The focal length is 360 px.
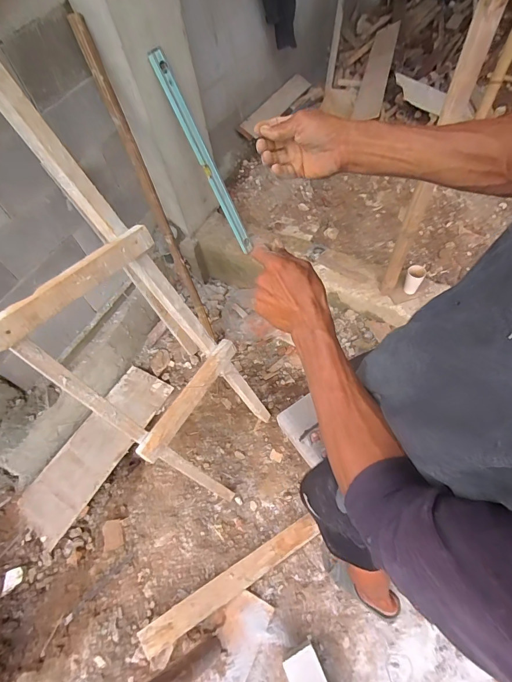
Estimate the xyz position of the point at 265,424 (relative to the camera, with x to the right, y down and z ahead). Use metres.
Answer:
(0.042, 0.363, 1.565)

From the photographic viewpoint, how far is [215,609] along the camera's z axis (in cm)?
116.1

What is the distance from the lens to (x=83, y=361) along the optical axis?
5.828 ft

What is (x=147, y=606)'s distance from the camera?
3.956 feet

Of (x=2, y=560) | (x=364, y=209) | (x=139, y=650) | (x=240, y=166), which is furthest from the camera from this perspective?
(x=240, y=166)

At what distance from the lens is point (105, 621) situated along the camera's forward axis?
3.993 ft

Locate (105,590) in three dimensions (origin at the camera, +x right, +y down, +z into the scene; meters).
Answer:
(-0.536, 0.892, 1.283)

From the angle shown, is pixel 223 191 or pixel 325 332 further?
pixel 223 191

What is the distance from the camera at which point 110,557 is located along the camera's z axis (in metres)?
1.340

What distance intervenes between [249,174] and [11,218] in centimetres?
146.0

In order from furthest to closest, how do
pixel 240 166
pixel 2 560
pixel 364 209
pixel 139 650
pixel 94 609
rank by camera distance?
pixel 240 166, pixel 364 209, pixel 2 560, pixel 94 609, pixel 139 650

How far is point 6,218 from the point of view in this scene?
134.5 cm

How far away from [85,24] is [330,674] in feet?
7.294

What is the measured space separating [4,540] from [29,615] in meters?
0.364

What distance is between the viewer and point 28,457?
170.2 cm

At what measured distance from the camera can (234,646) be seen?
111.2 cm

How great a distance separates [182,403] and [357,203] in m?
1.651

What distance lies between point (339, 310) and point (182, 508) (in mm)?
1164

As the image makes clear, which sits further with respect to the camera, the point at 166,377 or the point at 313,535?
the point at 166,377

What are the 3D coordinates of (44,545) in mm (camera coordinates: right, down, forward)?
(-922, 891, 1565)

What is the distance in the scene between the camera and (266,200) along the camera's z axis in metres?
2.172

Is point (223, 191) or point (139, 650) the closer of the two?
point (139, 650)

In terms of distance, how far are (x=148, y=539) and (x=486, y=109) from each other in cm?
292.0
